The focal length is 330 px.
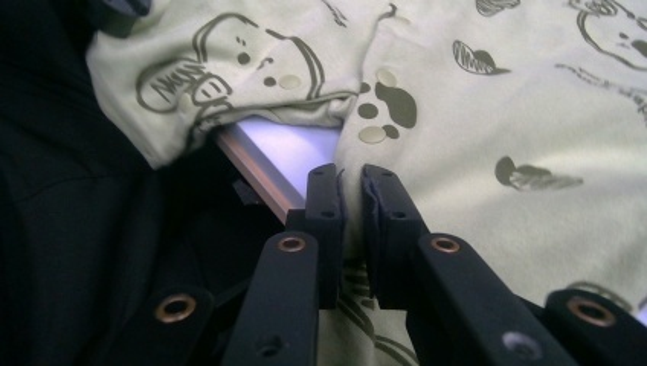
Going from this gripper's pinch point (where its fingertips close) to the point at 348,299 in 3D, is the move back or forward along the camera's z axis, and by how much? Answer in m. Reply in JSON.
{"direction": "back", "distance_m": 0.020}

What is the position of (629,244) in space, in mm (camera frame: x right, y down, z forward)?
(91, 18, 98)

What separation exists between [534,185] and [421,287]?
7.4 centimetres

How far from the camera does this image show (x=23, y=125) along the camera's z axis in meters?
0.19

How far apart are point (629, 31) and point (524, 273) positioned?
196mm

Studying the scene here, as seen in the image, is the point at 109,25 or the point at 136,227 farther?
the point at 136,227

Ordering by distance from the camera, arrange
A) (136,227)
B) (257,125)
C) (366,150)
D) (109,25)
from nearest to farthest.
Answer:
(366,150) < (257,125) < (109,25) < (136,227)

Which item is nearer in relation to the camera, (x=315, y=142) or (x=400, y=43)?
(x=315, y=142)

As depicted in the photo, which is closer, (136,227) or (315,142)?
(315,142)

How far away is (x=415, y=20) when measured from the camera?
0.583 feet

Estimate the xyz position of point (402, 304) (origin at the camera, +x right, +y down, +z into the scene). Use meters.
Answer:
(0.019, 0.029, 0.080)

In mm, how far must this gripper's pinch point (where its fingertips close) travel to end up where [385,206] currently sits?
32

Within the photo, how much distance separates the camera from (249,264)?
19.3cm

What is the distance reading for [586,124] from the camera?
139 mm

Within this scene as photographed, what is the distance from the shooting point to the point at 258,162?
0.14m

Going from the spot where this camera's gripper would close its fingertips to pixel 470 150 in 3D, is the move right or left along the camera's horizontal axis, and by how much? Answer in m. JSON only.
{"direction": "right", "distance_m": 0.046}

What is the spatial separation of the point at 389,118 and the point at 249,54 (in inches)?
3.03

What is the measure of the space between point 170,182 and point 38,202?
64 millimetres

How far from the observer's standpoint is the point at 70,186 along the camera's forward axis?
0.18m

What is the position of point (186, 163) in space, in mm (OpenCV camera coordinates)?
(-84, -12, 204)

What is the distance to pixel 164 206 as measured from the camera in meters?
0.20

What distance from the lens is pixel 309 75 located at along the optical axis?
149 millimetres

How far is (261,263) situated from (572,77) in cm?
18.4

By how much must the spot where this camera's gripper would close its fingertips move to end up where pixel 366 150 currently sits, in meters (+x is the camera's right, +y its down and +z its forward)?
(0.007, -0.018, 0.005)

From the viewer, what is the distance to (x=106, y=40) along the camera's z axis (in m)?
0.16

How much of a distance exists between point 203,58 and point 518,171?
144mm

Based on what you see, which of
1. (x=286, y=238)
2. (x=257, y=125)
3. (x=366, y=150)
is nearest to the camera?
(x=286, y=238)
